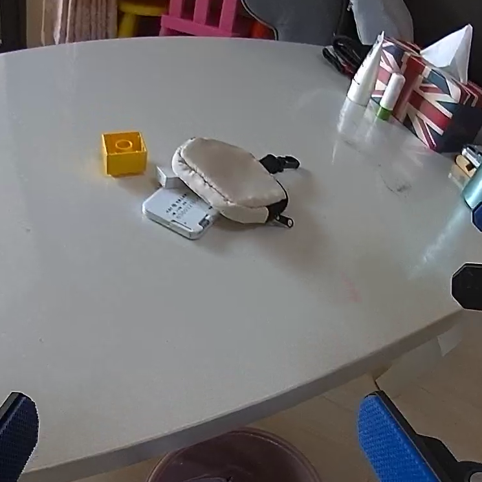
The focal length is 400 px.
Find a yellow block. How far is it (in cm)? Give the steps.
Position in the image: (122, 153)
Edges: (102, 155), (147, 152)
Size in pixels = √((147 − 102)² + (155 − 152)²) = 45 px
True size ≈ 3.4 cm
Depth = focal length × true size ÷ size in pixels = 400 × 3.4 ÷ 45 = 30.2 cm
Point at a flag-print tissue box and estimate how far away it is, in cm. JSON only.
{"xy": [427, 93], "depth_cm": 41.0}
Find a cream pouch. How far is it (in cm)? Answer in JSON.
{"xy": [233, 179], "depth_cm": 27.8}
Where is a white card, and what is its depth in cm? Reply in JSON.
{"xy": [180, 214], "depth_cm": 27.4}
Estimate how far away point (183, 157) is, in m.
0.275
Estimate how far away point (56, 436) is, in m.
0.180
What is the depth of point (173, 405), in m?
0.200
